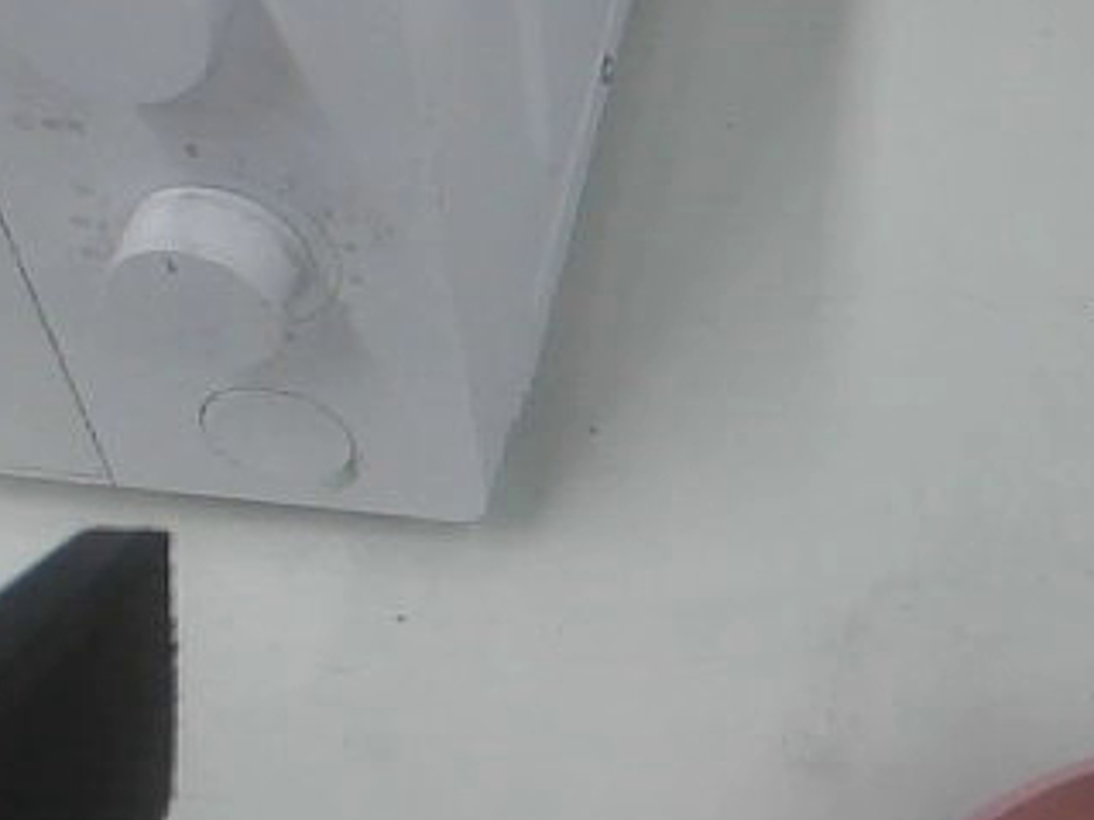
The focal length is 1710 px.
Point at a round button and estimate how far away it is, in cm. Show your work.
Pixel: (279, 437)
Opposite edges: (204, 420), (356, 450)
Size in the image = sqrt((356 - 204)^2 + (450 - 420)^2) = 155 px
Real size: about 3.5 cm
Depth = focal length * real size / size in the image = 1710 * 3.5 / 155 = 38.6 cm
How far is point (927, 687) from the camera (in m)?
0.40
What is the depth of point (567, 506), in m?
0.43
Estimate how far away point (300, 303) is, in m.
0.35
